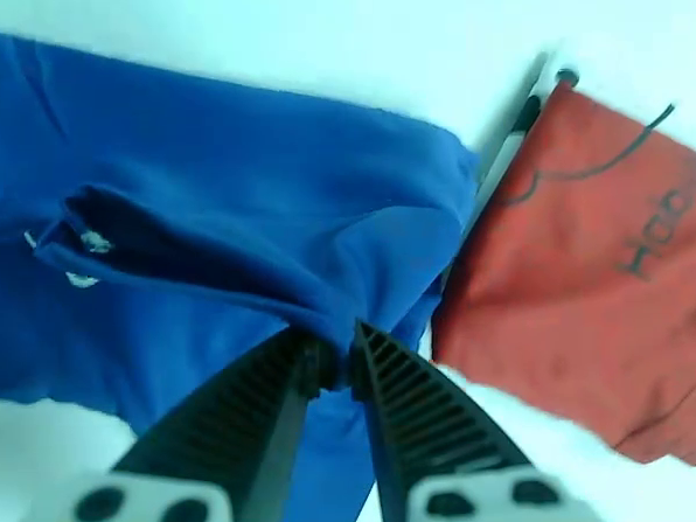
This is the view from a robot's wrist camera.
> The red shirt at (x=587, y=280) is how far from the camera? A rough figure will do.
Approximately 23 cm.
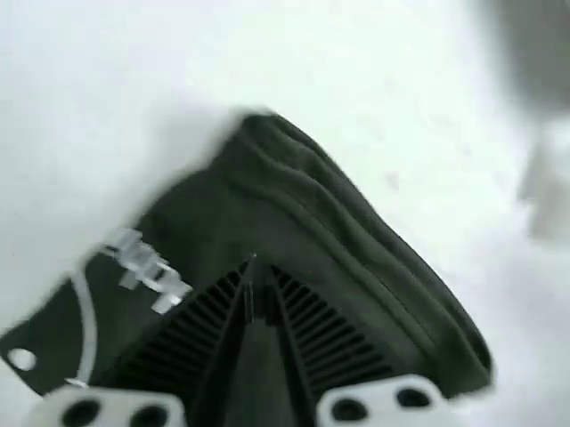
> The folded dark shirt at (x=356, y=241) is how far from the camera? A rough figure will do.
Approximately 19 cm.
